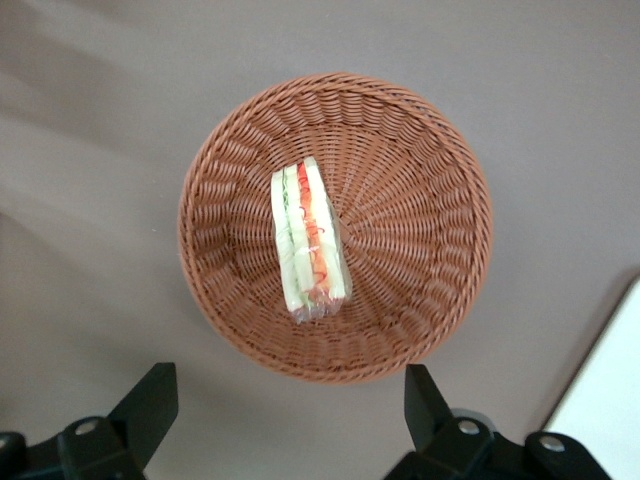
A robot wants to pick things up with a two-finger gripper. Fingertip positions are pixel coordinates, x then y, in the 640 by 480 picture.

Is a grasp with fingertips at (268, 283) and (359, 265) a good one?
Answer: Yes

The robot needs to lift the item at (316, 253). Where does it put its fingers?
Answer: [[263, 257], [356, 235]]

